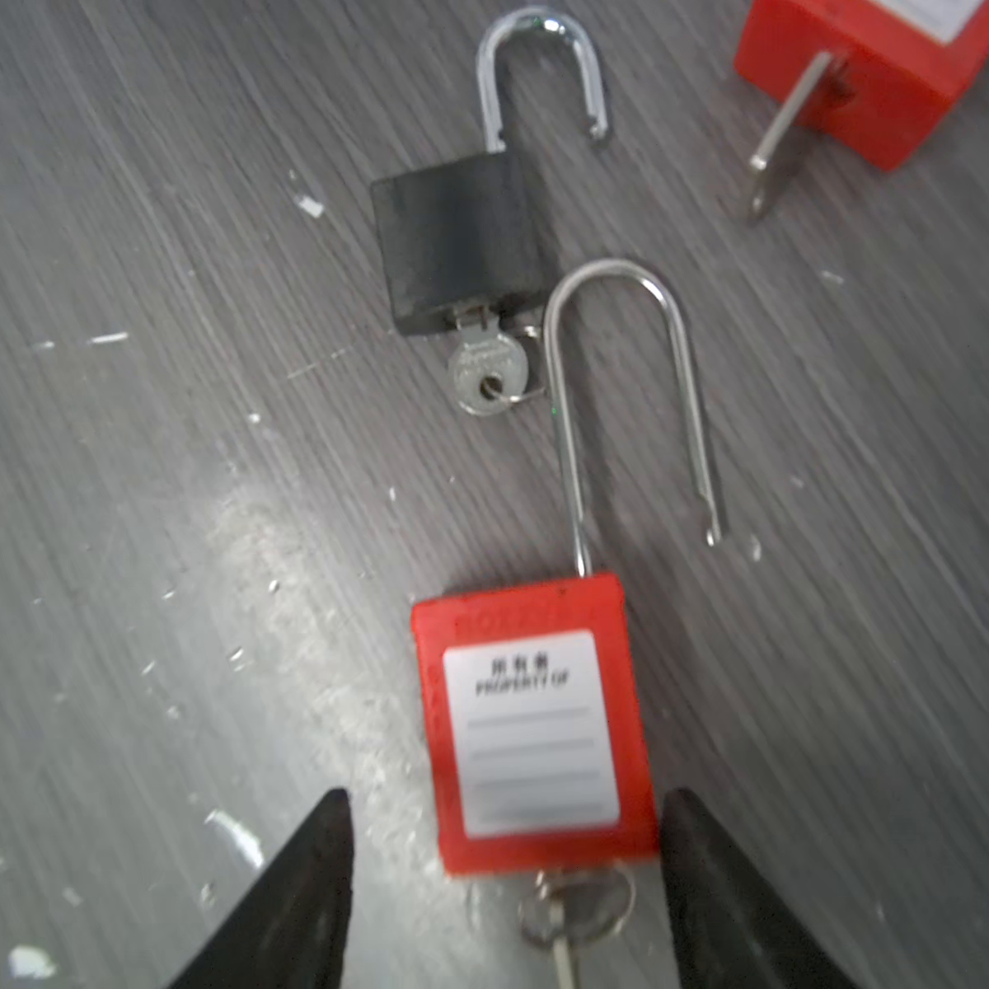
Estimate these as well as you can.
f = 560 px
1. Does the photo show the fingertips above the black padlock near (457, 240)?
nope
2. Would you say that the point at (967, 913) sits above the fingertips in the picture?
nope
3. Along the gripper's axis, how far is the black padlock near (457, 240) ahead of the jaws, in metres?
~0.06 m
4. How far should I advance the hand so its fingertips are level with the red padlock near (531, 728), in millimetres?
~8 mm
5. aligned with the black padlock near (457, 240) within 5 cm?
nope
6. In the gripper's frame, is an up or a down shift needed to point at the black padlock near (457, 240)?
up
